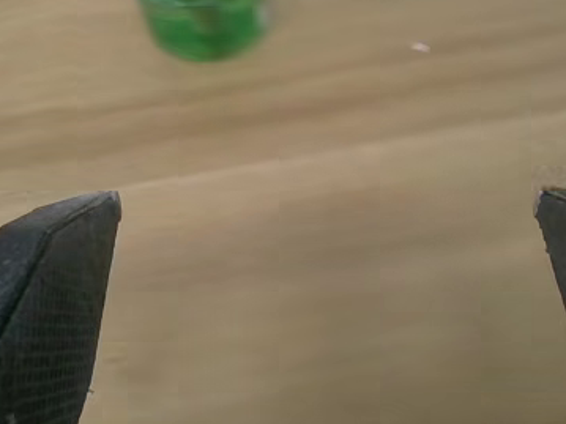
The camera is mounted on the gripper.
Calculate the distance from pixel [131, 96] to pixel [32, 223]. (in cm) Just the number.
10.9
Give me the depth of pixel [131, 96]. (in cm) Just the number.
18.3
Answer this for the image: pixel [32, 223] closer to the camera than pixel [70, 120]? Answer yes or no.
Yes.
